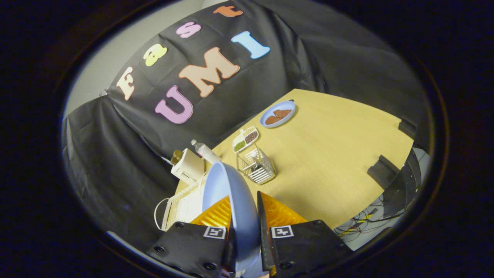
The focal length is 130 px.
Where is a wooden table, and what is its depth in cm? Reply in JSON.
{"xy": [332, 154], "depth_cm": 31.2}
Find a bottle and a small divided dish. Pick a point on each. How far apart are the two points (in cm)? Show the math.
Bottle: at (204, 151), depth ≈ 61.0 cm
Small divided dish: at (245, 139), depth ≈ 66.0 cm
Difference in the image plane ≈ 21.7 cm
Depth difference = 66.0 − 61.0 = 5.0 cm
Straight-line distance = √(difference in the image plane² + depth difference²) = √(21.7² + 5.0²) = 22.3 cm
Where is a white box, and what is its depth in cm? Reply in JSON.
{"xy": [188, 165], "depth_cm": 60.2}
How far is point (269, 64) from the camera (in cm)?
71.1
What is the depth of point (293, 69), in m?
0.720
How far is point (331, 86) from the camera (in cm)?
74.2
